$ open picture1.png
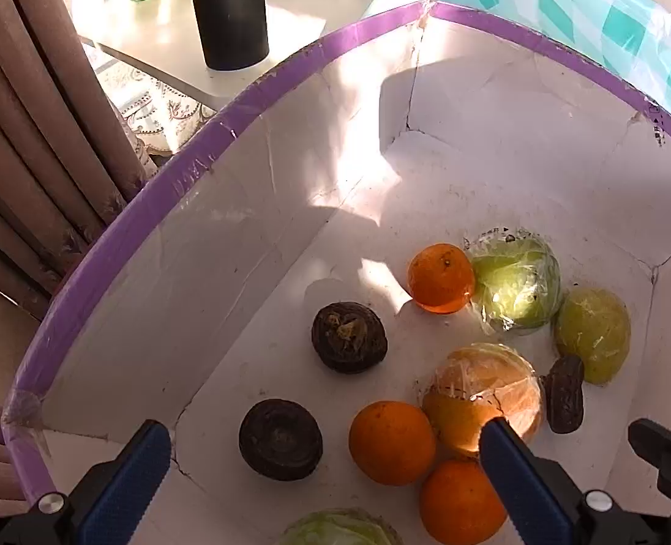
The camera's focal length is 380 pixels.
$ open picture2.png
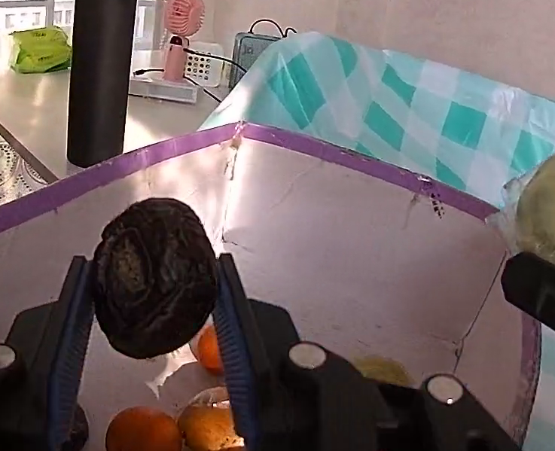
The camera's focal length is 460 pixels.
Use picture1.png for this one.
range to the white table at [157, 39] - 382mm.
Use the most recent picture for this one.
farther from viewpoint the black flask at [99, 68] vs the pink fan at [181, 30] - The pink fan.
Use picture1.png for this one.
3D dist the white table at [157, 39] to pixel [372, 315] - 454mm.
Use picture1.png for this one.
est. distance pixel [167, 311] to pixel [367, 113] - 163mm.
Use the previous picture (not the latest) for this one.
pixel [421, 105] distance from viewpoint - 265mm.
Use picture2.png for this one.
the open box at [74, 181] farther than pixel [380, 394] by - 172mm.
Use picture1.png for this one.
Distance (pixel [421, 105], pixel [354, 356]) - 198mm.
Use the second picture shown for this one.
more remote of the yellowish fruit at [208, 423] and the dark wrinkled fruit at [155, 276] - The yellowish fruit.
